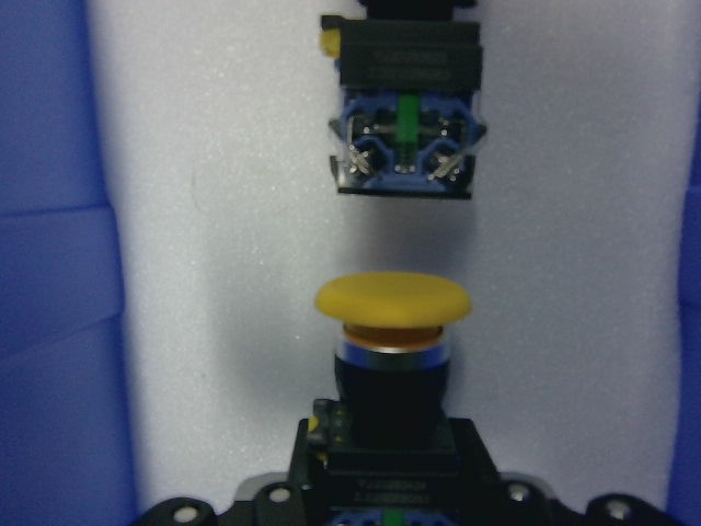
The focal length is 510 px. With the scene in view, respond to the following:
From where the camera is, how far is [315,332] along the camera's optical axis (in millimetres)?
161

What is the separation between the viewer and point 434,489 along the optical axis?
0.394ft

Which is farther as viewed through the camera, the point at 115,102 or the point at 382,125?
the point at 115,102

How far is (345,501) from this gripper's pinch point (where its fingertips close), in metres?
0.043

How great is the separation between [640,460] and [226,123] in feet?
0.550

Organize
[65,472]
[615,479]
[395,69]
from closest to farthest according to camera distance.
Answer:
1. [395,69]
2. [65,472]
3. [615,479]

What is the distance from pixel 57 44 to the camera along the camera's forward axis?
0.433 feet

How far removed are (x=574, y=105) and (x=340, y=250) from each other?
7.9 centimetres

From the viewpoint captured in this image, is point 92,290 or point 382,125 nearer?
point 382,125

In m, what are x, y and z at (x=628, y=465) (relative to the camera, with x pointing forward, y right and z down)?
(0.163, 0.088, 0.064)

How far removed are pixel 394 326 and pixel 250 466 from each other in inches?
3.35

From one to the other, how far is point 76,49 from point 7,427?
10.0cm

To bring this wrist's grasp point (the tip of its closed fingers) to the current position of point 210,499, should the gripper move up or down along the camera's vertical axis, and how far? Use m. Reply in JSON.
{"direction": "down", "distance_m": 0.021}

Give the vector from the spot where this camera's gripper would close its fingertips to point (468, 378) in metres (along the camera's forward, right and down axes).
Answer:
(0.001, 0.024, -0.021)

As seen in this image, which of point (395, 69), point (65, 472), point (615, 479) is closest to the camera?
point (395, 69)

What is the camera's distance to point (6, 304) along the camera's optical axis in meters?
0.115

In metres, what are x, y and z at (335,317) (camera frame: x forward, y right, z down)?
(0.126, -0.004, 0.013)

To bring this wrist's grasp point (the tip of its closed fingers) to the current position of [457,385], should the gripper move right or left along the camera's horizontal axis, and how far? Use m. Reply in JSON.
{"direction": "right", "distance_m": 0.021}

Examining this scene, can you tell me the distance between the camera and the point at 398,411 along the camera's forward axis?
121mm

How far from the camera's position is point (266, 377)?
0.162 meters

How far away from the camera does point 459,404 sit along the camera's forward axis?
16.3 centimetres

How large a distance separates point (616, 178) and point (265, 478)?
0.425 ft

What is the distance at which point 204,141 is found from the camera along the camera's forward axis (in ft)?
0.501

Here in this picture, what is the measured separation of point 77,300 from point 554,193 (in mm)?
139

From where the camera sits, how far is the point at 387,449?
119 millimetres

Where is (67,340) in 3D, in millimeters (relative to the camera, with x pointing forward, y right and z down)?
(136, -77, 20)

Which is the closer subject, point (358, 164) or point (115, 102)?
point (358, 164)
